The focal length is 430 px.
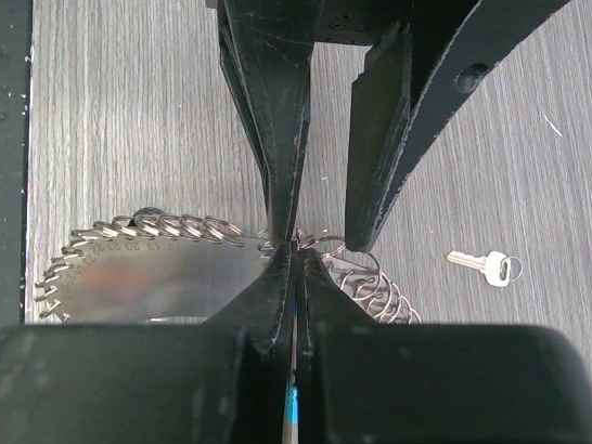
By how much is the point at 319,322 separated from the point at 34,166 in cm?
22.2

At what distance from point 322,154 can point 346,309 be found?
0.20m

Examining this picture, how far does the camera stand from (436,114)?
0.12 meters

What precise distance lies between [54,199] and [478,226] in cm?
27.5

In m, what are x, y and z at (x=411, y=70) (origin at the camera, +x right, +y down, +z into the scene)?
(0.031, -0.040, 0.110)

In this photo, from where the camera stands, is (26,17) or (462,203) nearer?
(26,17)

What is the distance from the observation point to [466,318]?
0.29 meters

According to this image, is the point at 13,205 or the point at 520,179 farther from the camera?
the point at 520,179

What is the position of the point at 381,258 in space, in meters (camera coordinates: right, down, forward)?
(0.057, 0.024, 0.282)

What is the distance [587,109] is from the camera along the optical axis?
34.2 centimetres

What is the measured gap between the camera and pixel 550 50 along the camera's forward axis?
340 millimetres

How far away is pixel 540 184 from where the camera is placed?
322 mm

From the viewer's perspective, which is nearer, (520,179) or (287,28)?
(287,28)

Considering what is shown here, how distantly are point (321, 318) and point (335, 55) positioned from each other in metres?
0.25

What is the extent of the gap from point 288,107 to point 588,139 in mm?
336

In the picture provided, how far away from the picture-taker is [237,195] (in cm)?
26.3

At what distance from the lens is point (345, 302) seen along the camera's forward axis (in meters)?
0.09

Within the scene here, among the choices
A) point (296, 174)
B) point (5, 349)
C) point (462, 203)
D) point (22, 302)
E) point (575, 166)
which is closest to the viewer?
point (5, 349)

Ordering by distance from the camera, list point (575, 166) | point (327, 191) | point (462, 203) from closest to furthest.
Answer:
1. point (327, 191)
2. point (462, 203)
3. point (575, 166)

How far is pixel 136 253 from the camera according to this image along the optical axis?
0.19m

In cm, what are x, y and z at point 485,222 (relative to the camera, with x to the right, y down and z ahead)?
(13.8, 0.0, 30.5)

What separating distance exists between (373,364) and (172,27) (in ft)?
0.92

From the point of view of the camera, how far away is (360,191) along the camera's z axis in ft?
0.48
